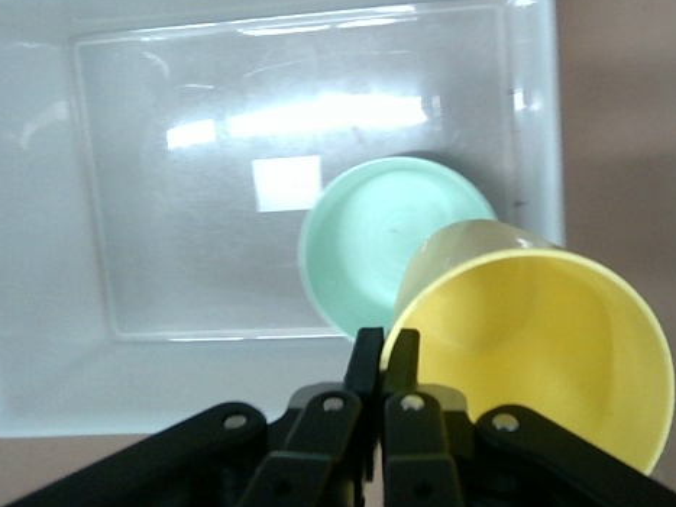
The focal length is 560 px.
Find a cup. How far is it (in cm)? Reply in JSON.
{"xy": [534, 341], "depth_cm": 22.0}
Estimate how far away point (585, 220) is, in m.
0.363
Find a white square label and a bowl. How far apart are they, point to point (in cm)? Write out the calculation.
White square label: pixel (287, 181), depth ~ 37.7 cm
Bowl: pixel (372, 236), depth ~ 37.3 cm
Difference across the image ~ 6.8 cm
Depth difference = 37.7 - 37.3 = 0.4 cm
Distance = sqrt(difference across the image**2 + depth difference**2) = sqrt(6.8**2 + 0.4**2) = 6.8 cm
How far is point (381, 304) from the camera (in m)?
0.379
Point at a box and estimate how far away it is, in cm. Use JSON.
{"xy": [25, 178], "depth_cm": 34.3}
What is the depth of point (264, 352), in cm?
37.3
